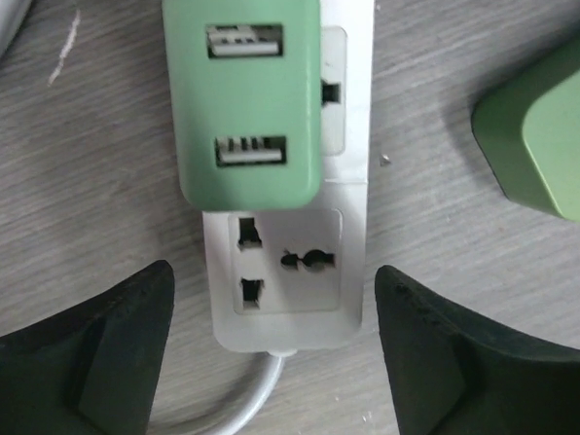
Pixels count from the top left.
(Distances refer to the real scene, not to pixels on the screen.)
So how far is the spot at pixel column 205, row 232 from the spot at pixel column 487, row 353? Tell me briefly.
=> Straight line: 3.2 inches.
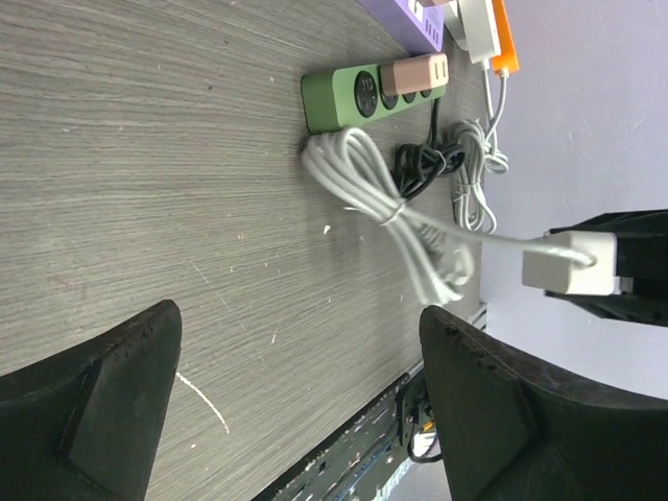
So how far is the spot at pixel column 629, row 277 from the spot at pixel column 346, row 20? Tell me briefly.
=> Straight line: 12.6 inches.
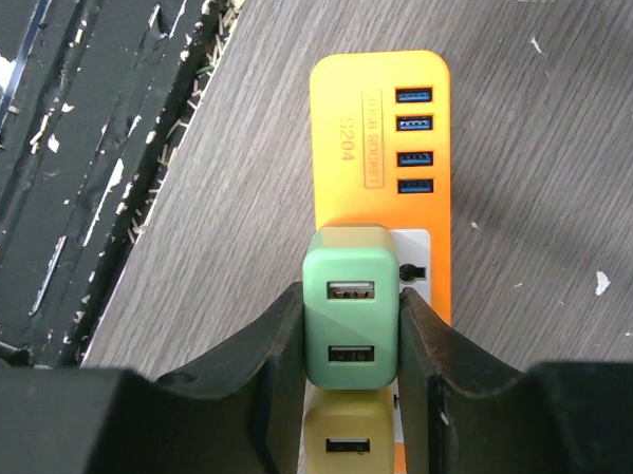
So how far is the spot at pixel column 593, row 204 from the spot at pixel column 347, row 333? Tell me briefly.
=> Straight line: 5.3 inches.
